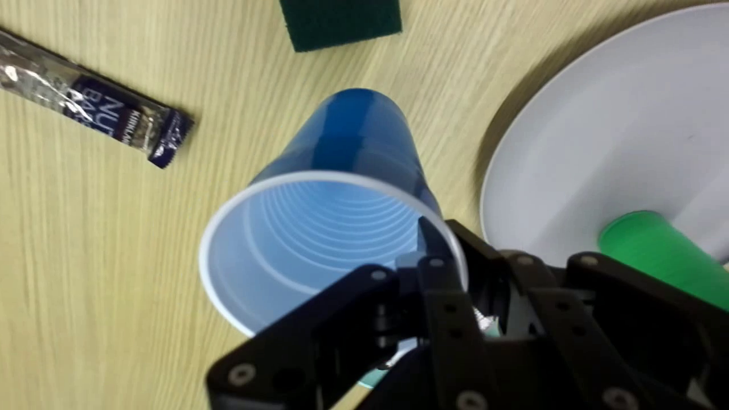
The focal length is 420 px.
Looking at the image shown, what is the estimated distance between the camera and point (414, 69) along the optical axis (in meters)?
0.289

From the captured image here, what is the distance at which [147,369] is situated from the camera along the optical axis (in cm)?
48.2

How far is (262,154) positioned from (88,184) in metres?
0.147

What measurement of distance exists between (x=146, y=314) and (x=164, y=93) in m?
0.250

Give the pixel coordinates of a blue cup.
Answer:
(362, 139)

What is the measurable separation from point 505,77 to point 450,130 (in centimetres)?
5.2

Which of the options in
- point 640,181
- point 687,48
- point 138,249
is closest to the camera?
point 687,48

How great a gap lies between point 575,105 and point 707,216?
175 millimetres

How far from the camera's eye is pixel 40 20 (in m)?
0.267

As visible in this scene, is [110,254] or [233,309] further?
[110,254]

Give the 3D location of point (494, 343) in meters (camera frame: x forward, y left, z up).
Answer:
(0.093, -0.028, -0.032)

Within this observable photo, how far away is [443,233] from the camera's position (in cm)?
13.6

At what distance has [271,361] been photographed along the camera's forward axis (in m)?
0.087

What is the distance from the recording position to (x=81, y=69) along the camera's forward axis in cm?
28.1

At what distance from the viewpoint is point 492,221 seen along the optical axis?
0.352 metres

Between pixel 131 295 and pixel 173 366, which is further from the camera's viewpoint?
pixel 173 366

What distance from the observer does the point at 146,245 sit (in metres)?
0.376

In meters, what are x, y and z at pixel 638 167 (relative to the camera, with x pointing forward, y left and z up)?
(0.332, -0.215, 0.026)
